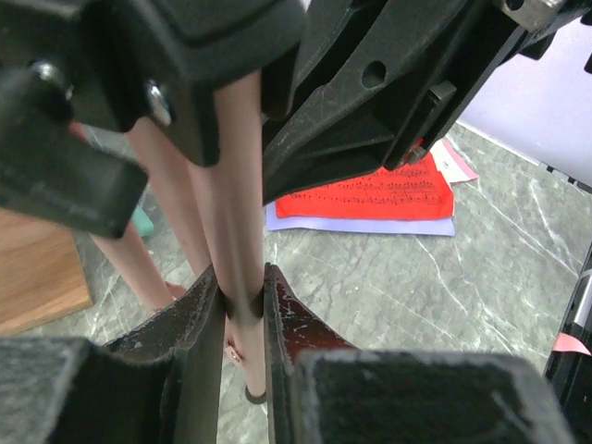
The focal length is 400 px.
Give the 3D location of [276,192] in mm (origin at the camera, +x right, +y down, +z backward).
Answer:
(-9, -13, -181)

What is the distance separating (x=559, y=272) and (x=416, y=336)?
0.194 meters

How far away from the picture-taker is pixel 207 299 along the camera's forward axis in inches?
4.04

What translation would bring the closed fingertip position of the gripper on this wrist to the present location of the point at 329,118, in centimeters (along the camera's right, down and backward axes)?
(3.1, -5.7, -0.4)

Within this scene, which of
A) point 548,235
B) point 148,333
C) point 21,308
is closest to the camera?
point 148,333

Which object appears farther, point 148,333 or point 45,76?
point 148,333

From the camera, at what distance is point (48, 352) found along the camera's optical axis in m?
0.032

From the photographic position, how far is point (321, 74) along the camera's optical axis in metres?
0.155

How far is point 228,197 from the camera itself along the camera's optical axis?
82 mm

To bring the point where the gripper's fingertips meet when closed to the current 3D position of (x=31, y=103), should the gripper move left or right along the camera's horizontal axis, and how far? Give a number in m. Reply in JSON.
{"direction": "left", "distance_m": 0.020}

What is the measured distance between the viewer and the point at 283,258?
0.401 metres

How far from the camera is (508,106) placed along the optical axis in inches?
23.52

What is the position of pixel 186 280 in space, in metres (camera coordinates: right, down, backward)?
(-0.103, 0.055, -0.368)

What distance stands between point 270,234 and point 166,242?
0.349ft

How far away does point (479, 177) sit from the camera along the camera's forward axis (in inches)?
20.61

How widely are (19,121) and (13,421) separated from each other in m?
0.042

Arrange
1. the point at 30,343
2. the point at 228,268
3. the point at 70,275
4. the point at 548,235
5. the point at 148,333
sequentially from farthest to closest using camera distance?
the point at 548,235 → the point at 70,275 → the point at 228,268 → the point at 148,333 → the point at 30,343

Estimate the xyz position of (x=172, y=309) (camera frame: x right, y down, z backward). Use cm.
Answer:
(-3.0, 2.1, -9.5)

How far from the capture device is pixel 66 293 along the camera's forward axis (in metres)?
0.327

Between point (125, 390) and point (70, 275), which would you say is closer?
point (125, 390)

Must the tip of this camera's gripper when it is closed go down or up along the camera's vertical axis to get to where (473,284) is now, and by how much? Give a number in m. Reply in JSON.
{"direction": "down", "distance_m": 0.045}

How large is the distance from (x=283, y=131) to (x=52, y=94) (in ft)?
0.347

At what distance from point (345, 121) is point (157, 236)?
0.908 feet

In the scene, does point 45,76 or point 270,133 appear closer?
point 45,76

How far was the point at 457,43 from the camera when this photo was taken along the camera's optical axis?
14.1 centimetres

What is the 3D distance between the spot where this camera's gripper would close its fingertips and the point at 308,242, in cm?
27.1

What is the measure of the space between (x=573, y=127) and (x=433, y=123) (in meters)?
0.502
